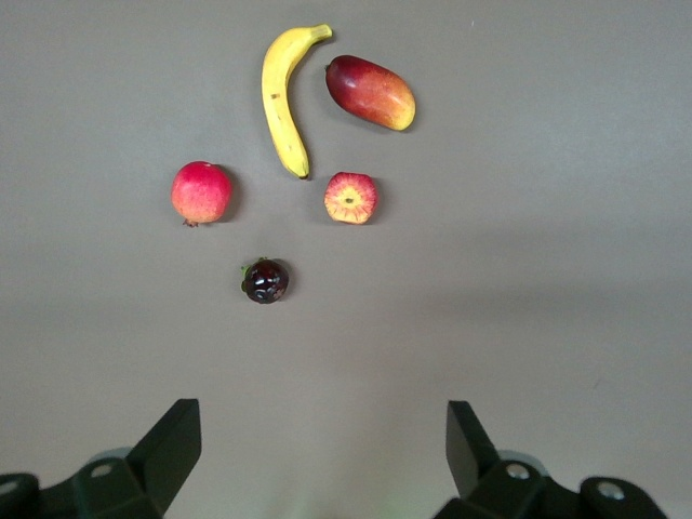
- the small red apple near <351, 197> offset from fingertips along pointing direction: 36.0 cm
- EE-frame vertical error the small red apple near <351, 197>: 11.3 cm up
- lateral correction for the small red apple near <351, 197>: right
